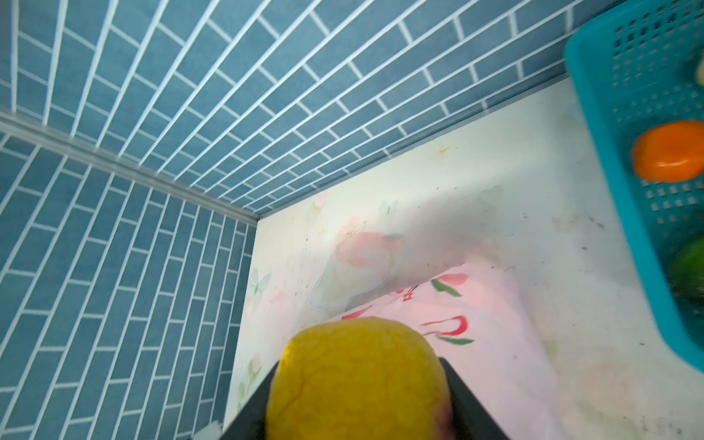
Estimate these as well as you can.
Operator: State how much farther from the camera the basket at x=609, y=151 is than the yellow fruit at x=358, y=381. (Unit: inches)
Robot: 7.0
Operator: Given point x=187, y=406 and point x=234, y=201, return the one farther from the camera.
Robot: point x=234, y=201
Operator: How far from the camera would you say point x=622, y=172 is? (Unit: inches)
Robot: 9.2
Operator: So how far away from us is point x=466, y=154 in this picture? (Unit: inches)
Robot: 18.0
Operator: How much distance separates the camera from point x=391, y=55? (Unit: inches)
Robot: 15.3
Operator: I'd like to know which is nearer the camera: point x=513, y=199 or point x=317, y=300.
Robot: point x=513, y=199
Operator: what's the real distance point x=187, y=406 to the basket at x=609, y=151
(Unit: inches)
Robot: 37.2
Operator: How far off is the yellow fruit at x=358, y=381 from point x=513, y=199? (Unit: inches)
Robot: 16.1
